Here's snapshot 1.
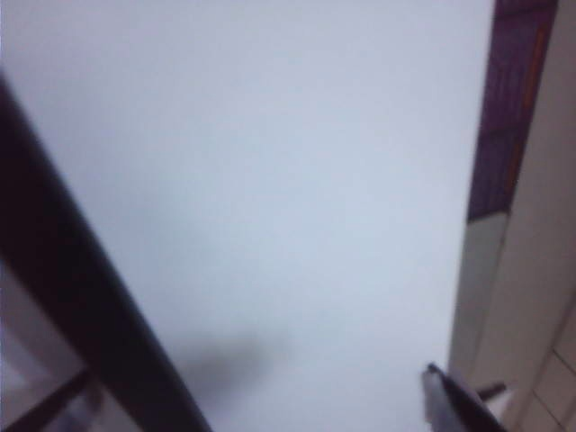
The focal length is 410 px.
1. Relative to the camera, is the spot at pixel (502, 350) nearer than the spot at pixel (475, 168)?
Nope.
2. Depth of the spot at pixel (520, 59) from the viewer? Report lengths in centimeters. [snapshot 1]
The camera is 130 centimetres from the spot at pixel (520, 59).
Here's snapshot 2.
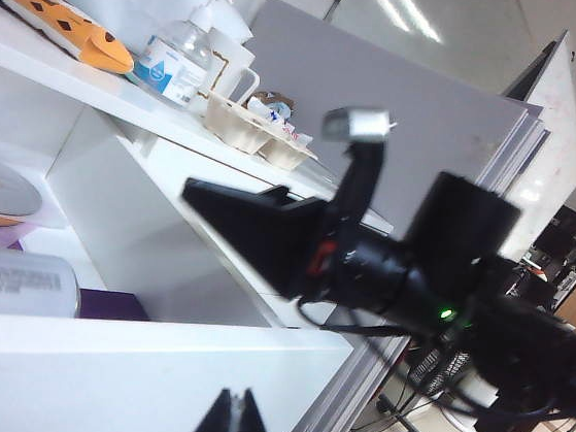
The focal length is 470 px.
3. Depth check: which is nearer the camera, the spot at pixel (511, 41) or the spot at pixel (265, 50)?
That would be the spot at pixel (265, 50).
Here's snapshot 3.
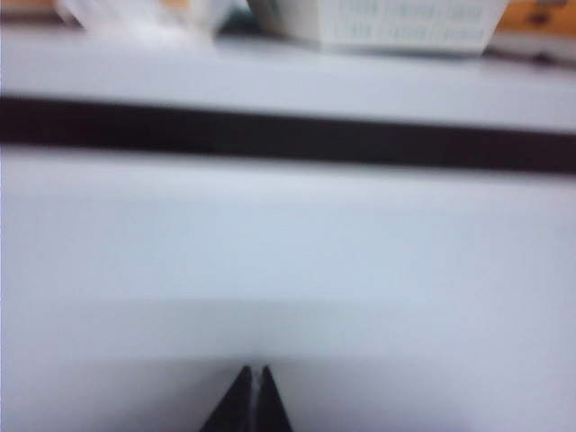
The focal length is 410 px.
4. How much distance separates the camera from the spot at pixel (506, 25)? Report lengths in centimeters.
About 28 centimetres from the camera.
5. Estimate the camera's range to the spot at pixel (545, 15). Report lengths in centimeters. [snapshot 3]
Roughly 26 centimetres from the viewpoint.
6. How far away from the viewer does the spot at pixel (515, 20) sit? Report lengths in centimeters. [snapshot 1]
The spot at pixel (515, 20) sits about 122 centimetres away.
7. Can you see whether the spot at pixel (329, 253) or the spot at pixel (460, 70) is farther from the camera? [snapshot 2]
It's the spot at pixel (460, 70).
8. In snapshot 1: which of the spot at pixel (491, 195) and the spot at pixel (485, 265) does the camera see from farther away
It would be the spot at pixel (485, 265).
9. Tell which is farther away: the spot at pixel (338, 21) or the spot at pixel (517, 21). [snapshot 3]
The spot at pixel (517, 21) lies farther out.
